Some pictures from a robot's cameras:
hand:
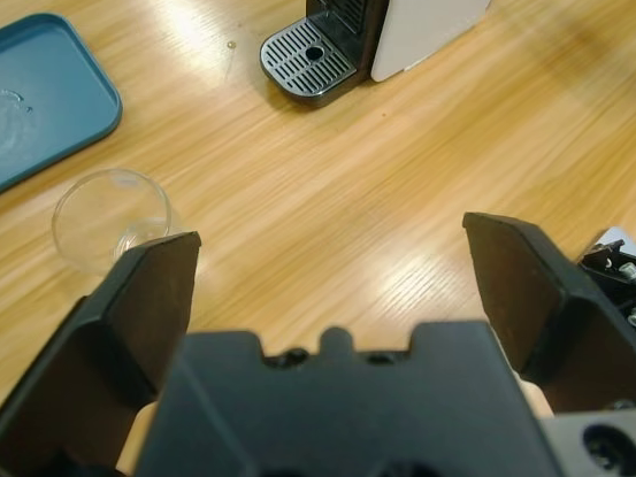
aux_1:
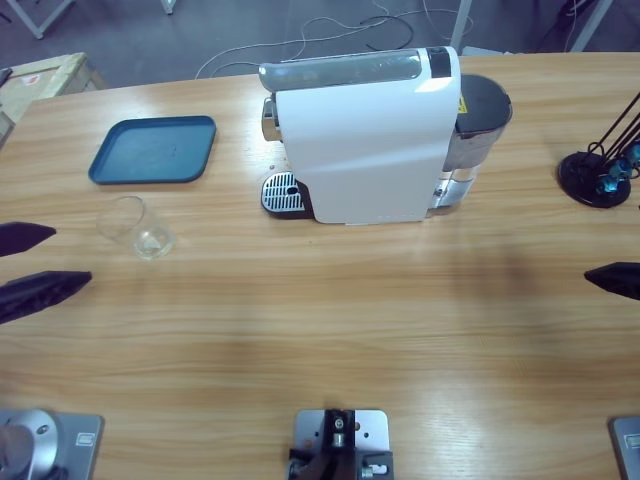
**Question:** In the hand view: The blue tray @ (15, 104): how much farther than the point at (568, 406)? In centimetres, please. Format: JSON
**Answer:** {"value_cm": 26}

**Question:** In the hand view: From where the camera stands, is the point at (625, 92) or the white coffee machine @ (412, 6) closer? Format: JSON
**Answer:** {"value": "white coffee machine @ (412, 6)"}

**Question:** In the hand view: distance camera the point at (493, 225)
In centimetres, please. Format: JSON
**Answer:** {"value_cm": 10}

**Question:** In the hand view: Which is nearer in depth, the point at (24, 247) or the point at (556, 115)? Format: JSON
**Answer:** {"value": "point at (24, 247)"}

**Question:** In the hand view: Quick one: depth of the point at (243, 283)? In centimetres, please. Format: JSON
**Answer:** {"value_cm": 30}

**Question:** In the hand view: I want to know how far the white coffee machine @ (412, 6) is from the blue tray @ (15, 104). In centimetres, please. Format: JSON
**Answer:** {"value_cm": 38}

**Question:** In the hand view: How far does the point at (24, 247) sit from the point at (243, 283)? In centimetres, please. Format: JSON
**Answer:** {"value_cm": 19}

